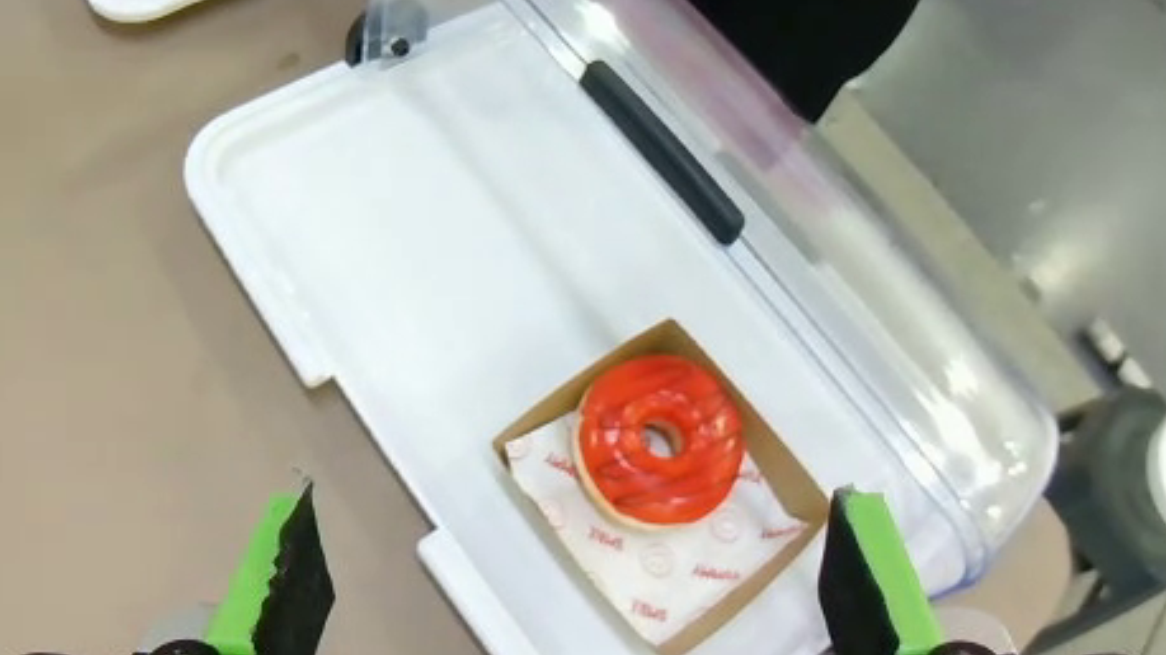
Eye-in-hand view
How wide is the red glazed donut from the gripper's point of view?
(A) 136 millimetres
(B) 89 millimetres
(C) 208 millimetres
Answer:
(B)
Along the viewing direction, how far away is the brown box at x=788, y=478?
(A) 484 millimetres
(B) 224 millimetres
Answer:
(A)
Give me the direct distance from the red glazed donut at x=664, y=392 to the brown box at x=788, y=478.
(A) 87 millimetres
(B) 52 millimetres
Answer:
(A)
